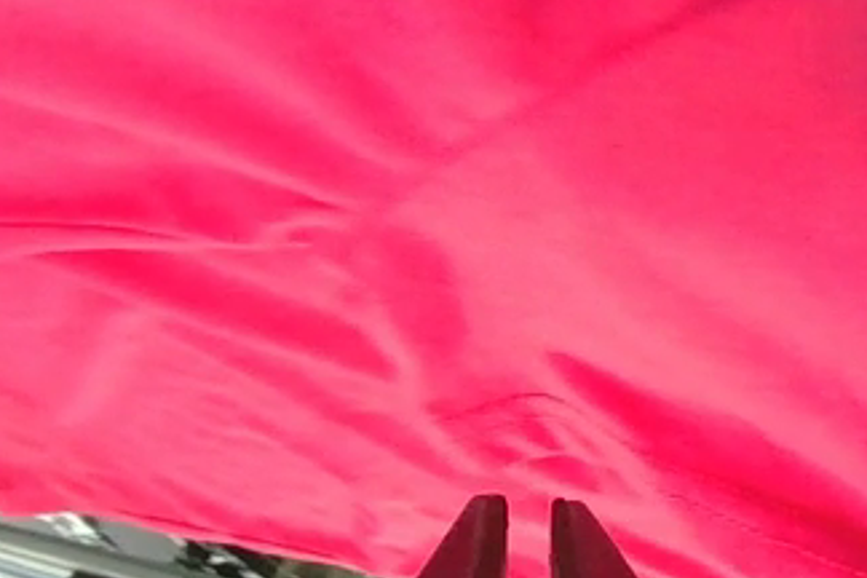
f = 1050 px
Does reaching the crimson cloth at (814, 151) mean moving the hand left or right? right
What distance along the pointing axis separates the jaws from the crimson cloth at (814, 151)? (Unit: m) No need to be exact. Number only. 0.03
